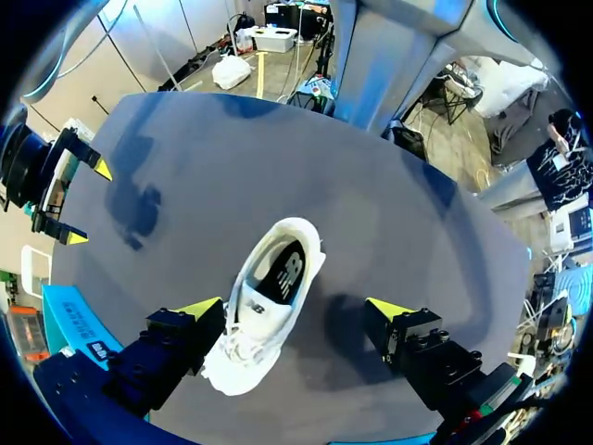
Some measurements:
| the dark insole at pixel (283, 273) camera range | 256 mm |
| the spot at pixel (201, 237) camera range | 303 mm |
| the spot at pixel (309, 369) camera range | 259 mm |
